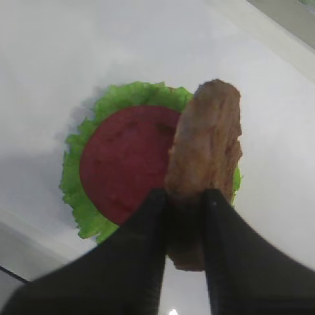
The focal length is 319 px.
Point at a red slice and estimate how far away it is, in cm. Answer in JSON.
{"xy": [127, 165], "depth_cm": 21.1}
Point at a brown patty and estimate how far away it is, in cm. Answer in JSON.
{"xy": [205, 158], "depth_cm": 11.5}
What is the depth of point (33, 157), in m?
0.227
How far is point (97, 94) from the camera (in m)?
0.229
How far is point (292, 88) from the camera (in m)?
0.245
